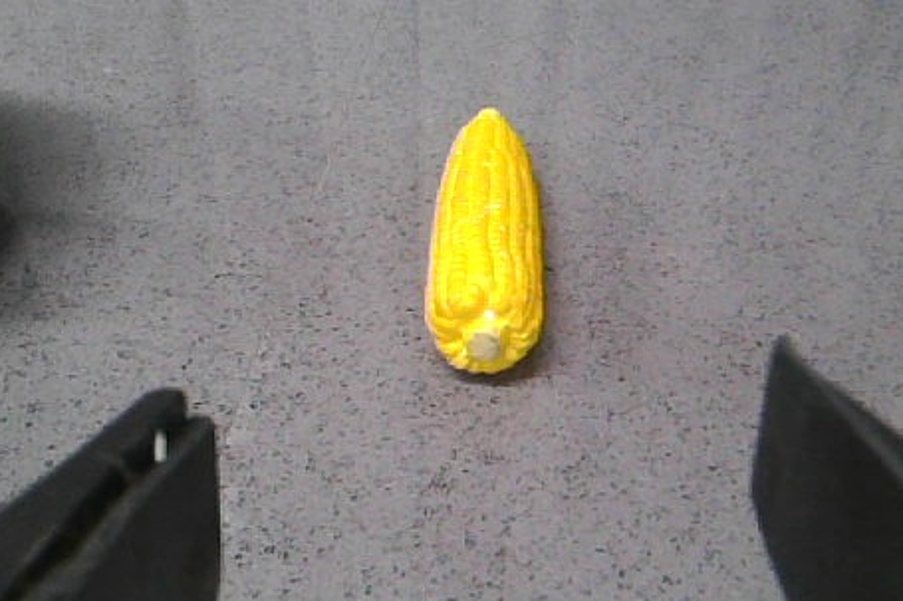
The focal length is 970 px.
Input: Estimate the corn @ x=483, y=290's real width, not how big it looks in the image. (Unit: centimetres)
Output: 4.7 cm
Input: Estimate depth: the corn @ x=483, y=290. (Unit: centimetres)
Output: 38.4 cm
